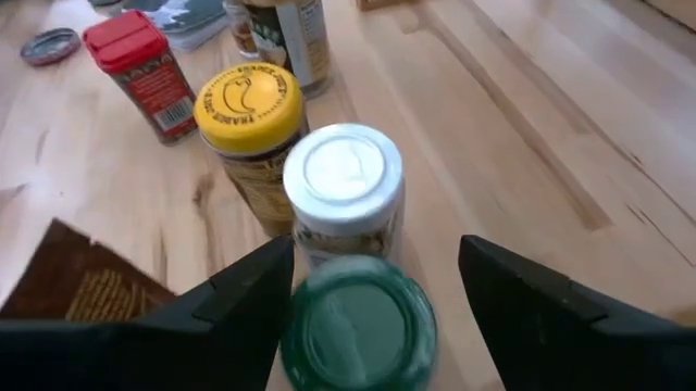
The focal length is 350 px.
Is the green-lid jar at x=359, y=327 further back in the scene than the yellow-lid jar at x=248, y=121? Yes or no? no
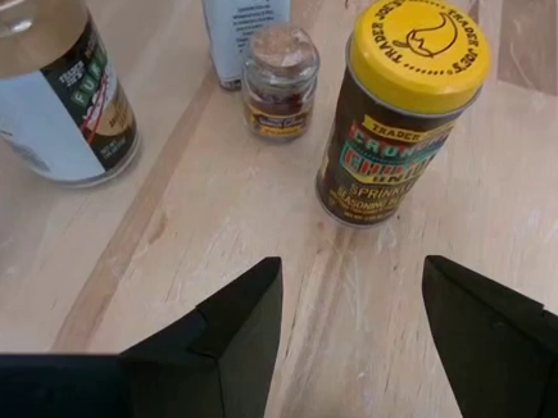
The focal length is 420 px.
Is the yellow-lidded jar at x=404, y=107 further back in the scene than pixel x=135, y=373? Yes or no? yes
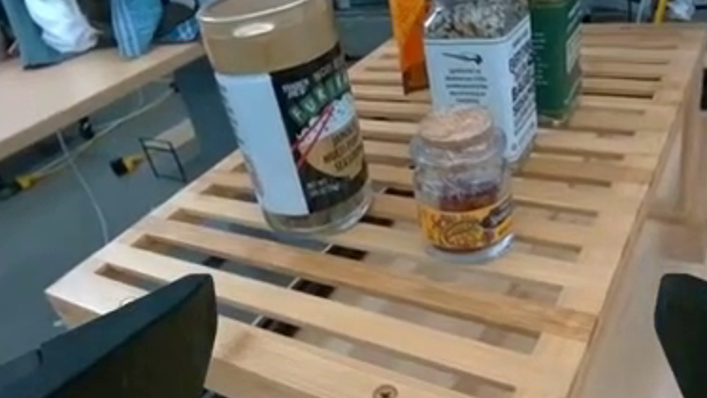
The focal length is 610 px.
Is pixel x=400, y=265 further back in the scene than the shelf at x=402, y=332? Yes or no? yes
